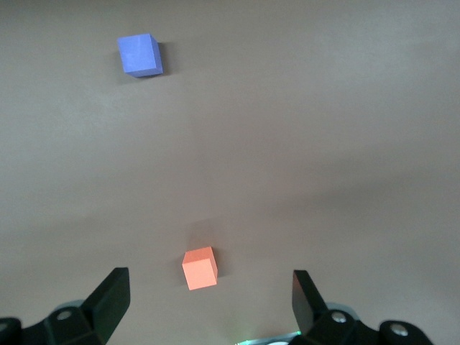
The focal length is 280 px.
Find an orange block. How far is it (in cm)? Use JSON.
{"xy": [198, 264], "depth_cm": 58.9}
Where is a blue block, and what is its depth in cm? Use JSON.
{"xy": [139, 52], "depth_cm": 49.7}
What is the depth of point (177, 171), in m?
0.603
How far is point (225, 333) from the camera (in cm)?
68.8
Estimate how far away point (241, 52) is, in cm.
56.0
